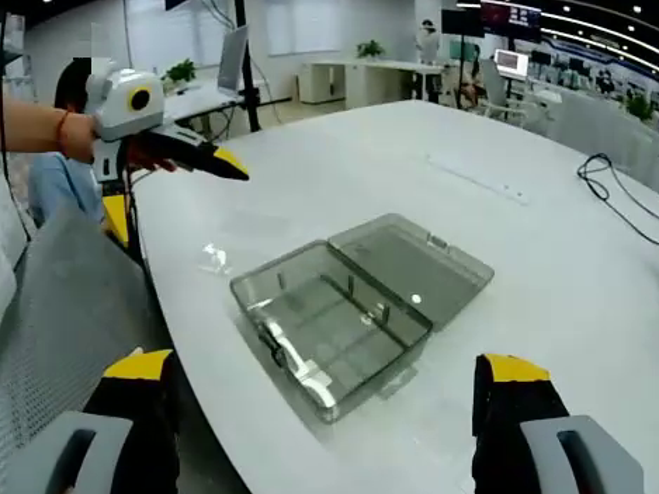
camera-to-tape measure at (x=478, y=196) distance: Not in this picture
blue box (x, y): Not in view
